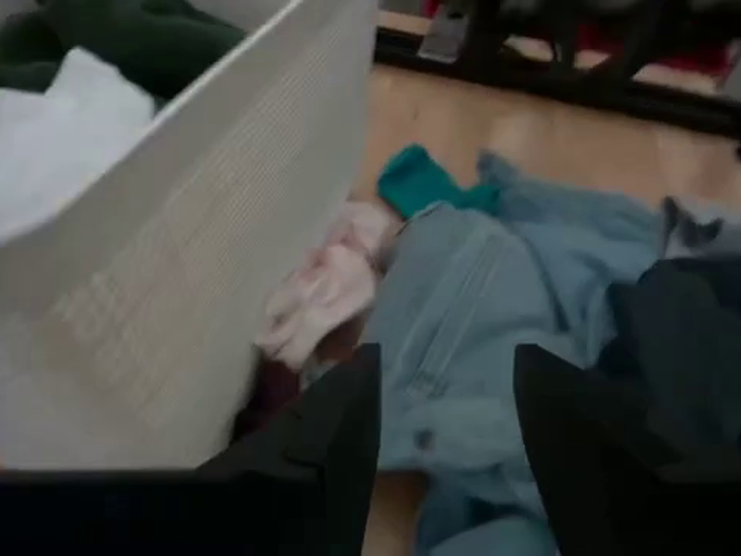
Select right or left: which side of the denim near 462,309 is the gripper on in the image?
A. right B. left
B
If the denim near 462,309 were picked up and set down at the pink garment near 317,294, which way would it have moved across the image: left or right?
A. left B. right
A
